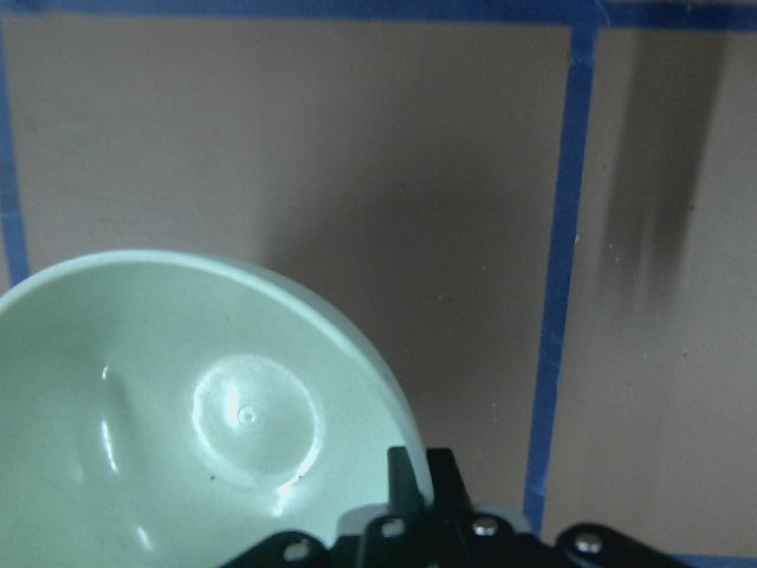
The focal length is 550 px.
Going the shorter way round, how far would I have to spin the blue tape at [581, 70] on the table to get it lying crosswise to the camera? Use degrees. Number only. 88
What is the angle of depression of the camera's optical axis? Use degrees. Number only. 76
